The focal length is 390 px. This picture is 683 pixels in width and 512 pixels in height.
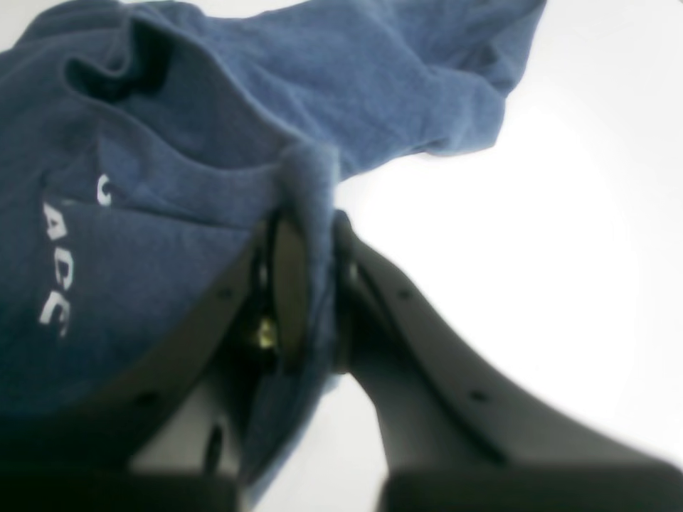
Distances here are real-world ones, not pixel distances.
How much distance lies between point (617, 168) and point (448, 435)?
0.351 m

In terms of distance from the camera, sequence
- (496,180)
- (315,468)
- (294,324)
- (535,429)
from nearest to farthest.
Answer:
(535,429) < (294,324) < (315,468) < (496,180)

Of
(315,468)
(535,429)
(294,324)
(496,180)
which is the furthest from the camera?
(496,180)

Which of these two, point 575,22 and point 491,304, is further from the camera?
point 575,22

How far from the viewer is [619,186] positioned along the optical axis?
1.049 feet

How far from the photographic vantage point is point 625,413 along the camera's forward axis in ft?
0.812

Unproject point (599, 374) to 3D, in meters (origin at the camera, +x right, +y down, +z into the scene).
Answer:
(0.162, 0.075, 0.256)

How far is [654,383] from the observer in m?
0.257

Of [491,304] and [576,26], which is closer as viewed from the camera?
[491,304]

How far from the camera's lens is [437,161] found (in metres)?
0.314

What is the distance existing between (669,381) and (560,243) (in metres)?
0.107

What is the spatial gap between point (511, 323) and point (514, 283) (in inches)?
1.16

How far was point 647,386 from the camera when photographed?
0.839ft

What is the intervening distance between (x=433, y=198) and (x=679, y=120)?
241 mm

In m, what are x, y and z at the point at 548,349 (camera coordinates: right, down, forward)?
(0.132, 0.060, 0.259)

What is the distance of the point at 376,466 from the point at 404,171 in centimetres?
20.6

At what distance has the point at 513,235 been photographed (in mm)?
294

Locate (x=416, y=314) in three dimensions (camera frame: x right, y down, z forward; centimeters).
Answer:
(1.5, 1.2, 7.8)

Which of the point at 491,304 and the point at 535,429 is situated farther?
the point at 491,304

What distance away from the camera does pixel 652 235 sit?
0.304 m

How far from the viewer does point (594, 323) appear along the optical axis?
0.887 feet

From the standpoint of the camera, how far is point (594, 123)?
1.128 ft

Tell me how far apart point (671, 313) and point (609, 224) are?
7.3cm
